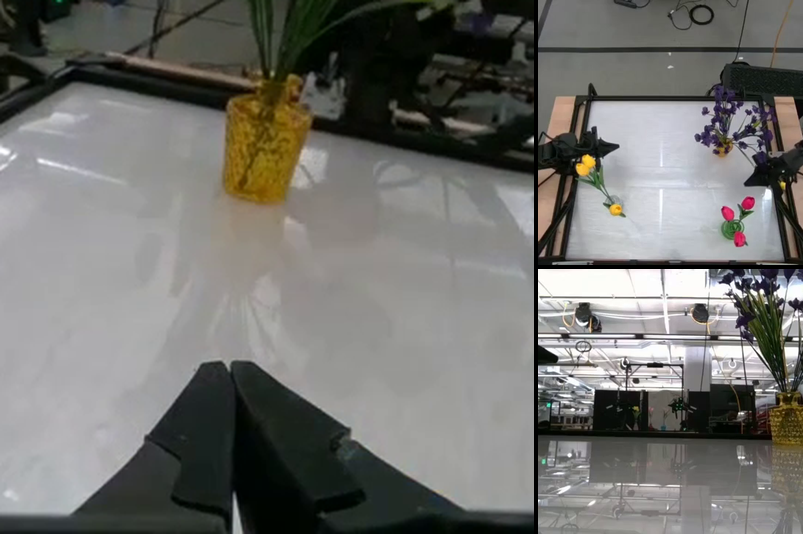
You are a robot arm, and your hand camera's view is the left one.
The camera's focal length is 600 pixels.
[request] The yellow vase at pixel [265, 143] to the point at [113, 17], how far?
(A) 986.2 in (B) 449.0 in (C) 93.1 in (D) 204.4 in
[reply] D
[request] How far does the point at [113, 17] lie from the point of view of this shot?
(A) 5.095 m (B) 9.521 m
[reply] A
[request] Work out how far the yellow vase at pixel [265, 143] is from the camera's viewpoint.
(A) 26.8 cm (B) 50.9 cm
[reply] B
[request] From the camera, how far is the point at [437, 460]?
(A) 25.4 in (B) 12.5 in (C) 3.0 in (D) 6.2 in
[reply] B
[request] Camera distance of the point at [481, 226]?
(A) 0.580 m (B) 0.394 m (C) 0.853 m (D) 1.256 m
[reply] A
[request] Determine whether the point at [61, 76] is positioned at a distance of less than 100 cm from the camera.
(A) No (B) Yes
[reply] B
